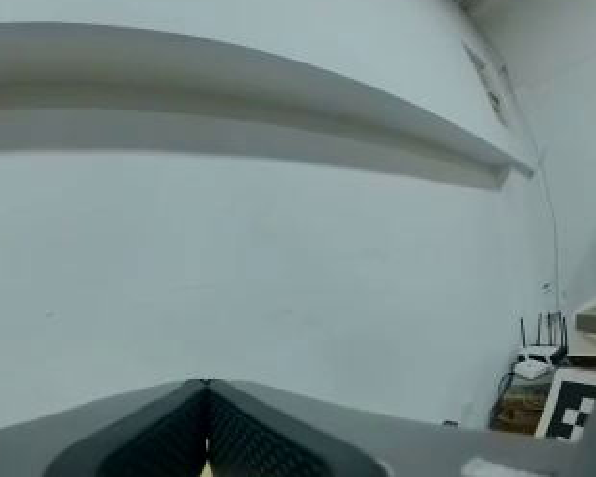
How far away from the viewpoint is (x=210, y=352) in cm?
51.9

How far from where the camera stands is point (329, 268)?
0.745 metres

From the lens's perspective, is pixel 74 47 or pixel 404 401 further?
pixel 404 401

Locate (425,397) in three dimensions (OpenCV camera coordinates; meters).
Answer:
(0.469, 0.539, 0.954)

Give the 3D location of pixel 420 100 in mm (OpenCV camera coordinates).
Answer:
(413, -440, 919)

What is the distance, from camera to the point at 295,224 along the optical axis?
0.701 m

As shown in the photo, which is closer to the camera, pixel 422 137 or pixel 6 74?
pixel 6 74

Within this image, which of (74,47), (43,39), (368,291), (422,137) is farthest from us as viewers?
(422,137)

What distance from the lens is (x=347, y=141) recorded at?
35.13 inches

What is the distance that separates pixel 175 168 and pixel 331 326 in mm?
519

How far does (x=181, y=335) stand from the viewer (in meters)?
0.491

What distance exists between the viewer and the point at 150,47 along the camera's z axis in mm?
430

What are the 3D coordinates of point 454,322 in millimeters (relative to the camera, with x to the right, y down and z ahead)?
(630, 320, 1128)

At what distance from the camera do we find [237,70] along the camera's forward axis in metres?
0.569

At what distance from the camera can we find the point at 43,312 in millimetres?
348

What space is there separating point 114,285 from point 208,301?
183 millimetres

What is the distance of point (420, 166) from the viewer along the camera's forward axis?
3.754 feet

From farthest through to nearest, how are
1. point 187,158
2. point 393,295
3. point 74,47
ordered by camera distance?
point 393,295 > point 187,158 > point 74,47

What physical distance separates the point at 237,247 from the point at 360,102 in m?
0.557

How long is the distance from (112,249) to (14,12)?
45.3 cm

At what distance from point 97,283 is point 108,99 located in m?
0.384

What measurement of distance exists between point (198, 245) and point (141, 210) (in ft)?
0.433

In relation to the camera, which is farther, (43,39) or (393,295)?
(393,295)
